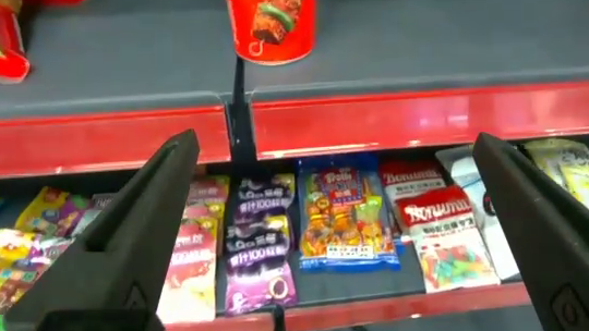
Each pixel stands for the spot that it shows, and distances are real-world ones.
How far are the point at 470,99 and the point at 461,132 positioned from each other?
24 millimetres

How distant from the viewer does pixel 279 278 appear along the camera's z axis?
56.3 cm

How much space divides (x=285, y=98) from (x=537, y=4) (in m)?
0.274

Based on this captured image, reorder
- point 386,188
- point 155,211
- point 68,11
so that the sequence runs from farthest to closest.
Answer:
1. point 386,188
2. point 68,11
3. point 155,211

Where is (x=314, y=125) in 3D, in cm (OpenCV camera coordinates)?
(1.4, -2.7, 24.6)

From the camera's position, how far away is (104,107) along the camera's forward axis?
243 millimetres

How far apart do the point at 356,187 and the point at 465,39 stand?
389 mm

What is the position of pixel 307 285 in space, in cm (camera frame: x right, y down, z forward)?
(2.1, 18.9, 56.5)

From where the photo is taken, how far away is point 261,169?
2.314 ft

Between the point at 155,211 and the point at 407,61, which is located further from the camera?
the point at 407,61

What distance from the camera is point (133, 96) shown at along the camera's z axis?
0.805ft

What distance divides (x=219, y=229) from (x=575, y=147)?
0.738 meters

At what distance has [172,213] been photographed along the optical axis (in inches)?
4.15

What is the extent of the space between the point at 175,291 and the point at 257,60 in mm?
427

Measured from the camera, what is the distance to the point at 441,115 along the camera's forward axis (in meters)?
0.247

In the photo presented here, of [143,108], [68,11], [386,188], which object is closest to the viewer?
[143,108]

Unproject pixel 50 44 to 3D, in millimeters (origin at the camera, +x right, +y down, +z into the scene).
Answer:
(-202, -101, 306)

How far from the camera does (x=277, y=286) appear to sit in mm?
557

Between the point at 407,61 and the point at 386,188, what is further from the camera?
the point at 386,188

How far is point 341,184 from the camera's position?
2.124ft

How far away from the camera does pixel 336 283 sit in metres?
0.565

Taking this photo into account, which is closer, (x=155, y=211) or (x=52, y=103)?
(x=155, y=211)

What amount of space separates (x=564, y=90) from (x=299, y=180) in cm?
46.2
